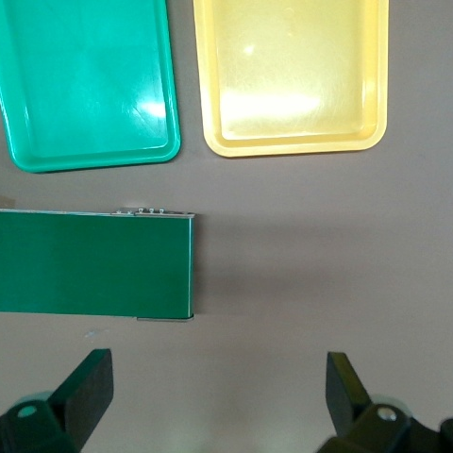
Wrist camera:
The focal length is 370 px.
Question: What's the along-axis gap between the gripper tips and the long dark-green conveyor belt?
A: 161 millimetres
B: 109 millimetres
C: 352 millimetres
D: 238 millimetres
Answer: C

Question: How far laterally do the gripper fingers have to travel to be aligned with the long dark-green conveyor belt?
A: left 241 millimetres
B: right 241 millimetres
Answer: A

